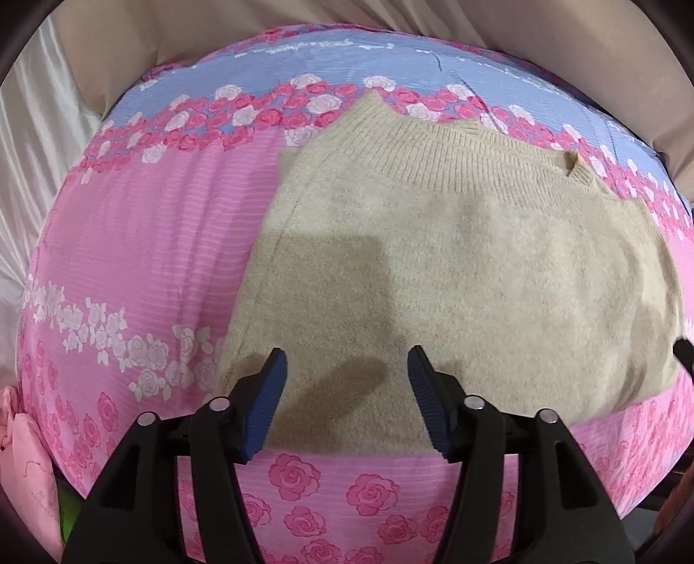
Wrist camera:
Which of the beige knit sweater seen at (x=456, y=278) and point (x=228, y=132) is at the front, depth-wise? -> the beige knit sweater seen at (x=456, y=278)
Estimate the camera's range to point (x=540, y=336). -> approximately 13.5 centimetres
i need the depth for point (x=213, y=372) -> approximately 16.7 centimetres
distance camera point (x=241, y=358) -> approximately 12.7 centimetres
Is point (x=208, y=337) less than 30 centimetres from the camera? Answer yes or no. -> yes
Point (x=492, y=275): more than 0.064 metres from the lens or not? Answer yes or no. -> yes
